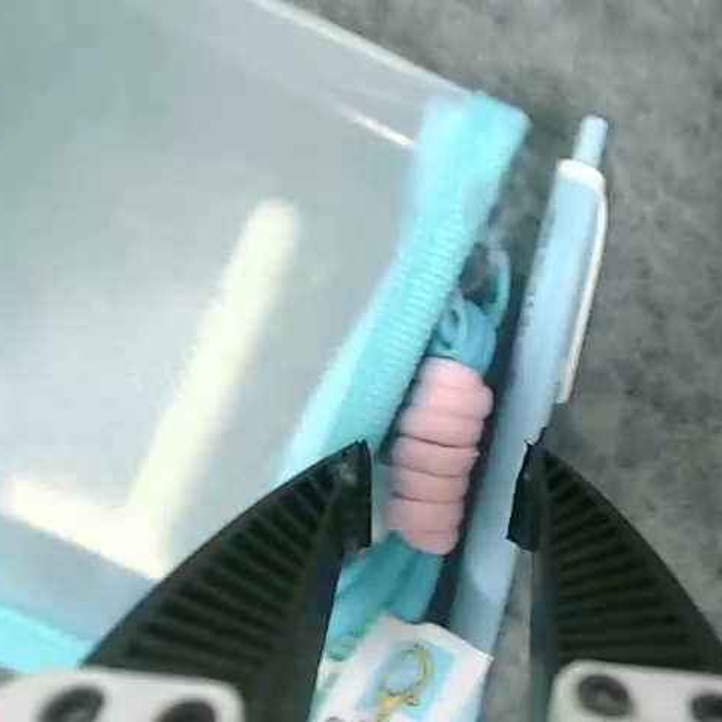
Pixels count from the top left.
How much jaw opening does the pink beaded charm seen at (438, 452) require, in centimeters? About 1.7 cm across.
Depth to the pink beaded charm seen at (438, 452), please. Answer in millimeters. Roughly 135 mm from the viewpoint.
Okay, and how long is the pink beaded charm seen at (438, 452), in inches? I'd say 1.5 in.
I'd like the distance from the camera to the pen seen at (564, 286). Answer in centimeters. 14.1 cm.
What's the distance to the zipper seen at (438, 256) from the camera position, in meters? Estimated at 0.130 m.
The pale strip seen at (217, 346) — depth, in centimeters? Estimated at 14.3 cm.
